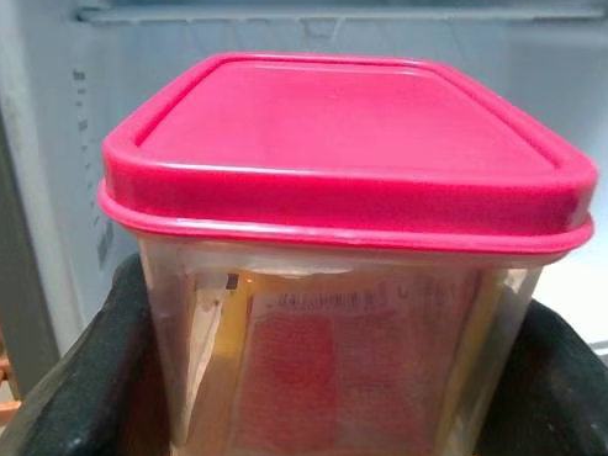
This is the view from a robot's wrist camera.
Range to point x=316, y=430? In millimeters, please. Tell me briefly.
Point x=316, y=430 sits 84mm from the camera.

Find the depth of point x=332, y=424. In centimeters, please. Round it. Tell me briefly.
The distance from the camera to point x=332, y=424 is 8cm.

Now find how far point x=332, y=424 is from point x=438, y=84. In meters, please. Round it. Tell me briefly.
As the crow flies, point x=438, y=84 to point x=332, y=424 is 0.07m.

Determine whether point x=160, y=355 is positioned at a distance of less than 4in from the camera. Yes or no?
Yes

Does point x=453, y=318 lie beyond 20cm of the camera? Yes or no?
No

